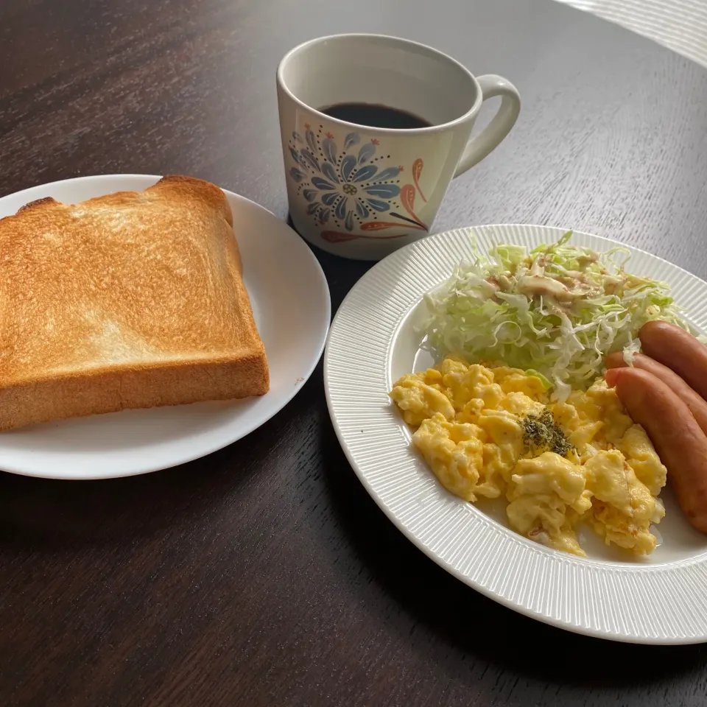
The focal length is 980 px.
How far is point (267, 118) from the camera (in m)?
0.57
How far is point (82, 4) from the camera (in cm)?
62.8
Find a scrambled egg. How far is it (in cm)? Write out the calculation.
Position in the image: (536, 451)
Edge pixels: (395, 385), (664, 513)
Apparent size = √((664 − 395)² + (513 − 385)²) = 298 px
Physical size ≈ 12.3 cm
Depth = focal length × physical size ÷ apparent size = 980 × 12.3 ÷ 298 = 40.4 cm
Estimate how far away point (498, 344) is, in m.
0.46
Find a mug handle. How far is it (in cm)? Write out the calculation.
Position in the image: (496, 123)
Edge pixels: (457, 176), (508, 80)
Apparent size = √((508 − 457)² + (176 − 80)²) = 109 px
Physical size ≈ 5.3 cm
Depth = focal length × physical size ÷ apparent size = 980 × 5.3 ÷ 109 = 47.7 cm
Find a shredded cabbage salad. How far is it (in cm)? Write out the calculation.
Position in the image: (546, 311)
Edge pixels: (427, 313), (679, 308)
Apparent size = √((679 − 427)² + (313 − 308)²) = 252 px
Physical size ≈ 11.9 cm
Depth = focal length × physical size ÷ apparent size = 980 × 11.9 ÷ 252 = 46.3 cm
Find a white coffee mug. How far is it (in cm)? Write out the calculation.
Position in the image: (374, 160)
Edge pixels: (292, 220), (458, 63)
Apparent size = √((458 − 292)² + (220 − 63)²) = 228 px
Physical size ≈ 11.0 cm
Depth = focal length × physical size ÷ apparent size = 980 × 11.0 ÷ 228 = 47.3 cm
